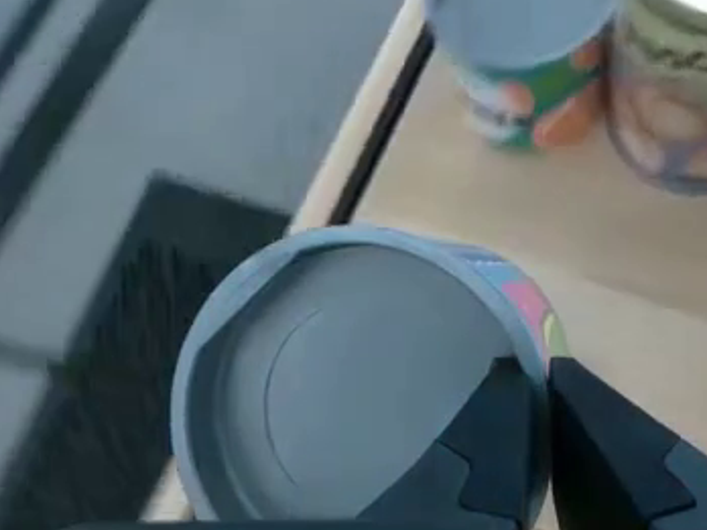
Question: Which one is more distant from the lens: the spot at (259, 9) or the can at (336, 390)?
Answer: spot at (259, 9)

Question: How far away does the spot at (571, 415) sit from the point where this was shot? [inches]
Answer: 3.2

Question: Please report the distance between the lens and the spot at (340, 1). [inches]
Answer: 55.0

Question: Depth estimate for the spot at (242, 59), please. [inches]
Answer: 56.2

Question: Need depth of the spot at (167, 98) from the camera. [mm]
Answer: 1459

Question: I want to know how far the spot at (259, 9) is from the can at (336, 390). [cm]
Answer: 146.4

